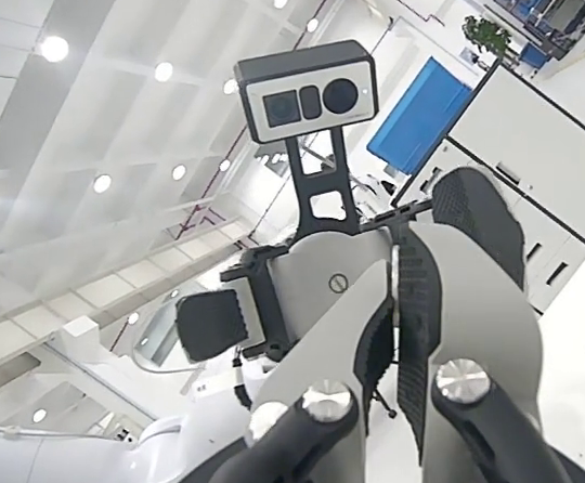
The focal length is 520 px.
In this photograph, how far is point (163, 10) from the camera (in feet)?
14.232

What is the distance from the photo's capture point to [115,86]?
443.8 centimetres

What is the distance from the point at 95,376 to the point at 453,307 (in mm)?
5303

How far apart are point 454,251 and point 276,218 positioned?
229.76 inches

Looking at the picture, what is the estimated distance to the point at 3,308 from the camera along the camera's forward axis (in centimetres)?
487.8

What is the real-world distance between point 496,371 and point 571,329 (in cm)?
43.8

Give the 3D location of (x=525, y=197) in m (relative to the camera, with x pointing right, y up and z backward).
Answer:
(0.845, 0.164, -1.789)

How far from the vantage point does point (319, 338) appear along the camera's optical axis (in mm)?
103

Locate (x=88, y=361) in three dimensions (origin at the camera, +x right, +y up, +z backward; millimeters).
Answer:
(-1856, -1096, -5005)

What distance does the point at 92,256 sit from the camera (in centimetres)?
551.7

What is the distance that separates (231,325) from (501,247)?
0.404 feet

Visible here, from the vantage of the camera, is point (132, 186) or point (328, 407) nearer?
point (328, 407)

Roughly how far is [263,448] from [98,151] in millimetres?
5024

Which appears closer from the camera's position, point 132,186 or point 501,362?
point 501,362

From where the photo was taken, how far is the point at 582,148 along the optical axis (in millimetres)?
1686

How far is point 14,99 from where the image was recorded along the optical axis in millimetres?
3749

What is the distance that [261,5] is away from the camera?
5.432 m

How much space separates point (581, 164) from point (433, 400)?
1.913m

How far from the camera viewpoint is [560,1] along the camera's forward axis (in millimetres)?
4654

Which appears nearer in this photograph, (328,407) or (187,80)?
(328,407)

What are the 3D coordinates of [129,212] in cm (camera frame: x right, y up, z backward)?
(-167.7, 31.0, -573.5)
